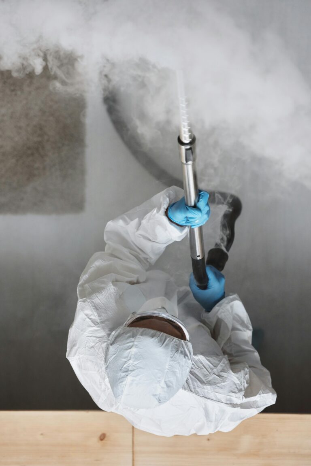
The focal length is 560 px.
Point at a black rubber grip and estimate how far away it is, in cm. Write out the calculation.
Location: (200, 273)
Edge pixels: (197, 259), (203, 289)
Size in the image = sqrt((203 - 197)**2 + (289 - 259)**2) = 31 px
Real size ~ 7.9 cm
Distance = focal length * real size / size in the image = 560 * 7.9 / 31 = 142.7 cm
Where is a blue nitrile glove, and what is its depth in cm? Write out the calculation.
Location: (211, 289)
Edge pixels: (203, 307), (216, 268)
Size in the image = sqrt((216 - 203)**2 + (307 - 268)**2) = 41 px
Real size ~ 10.8 cm
Distance = focal length * real size / size in the image = 560 * 10.8 / 41 = 147.5 cm
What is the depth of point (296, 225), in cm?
183.4
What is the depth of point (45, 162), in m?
1.923
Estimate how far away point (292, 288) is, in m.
1.807
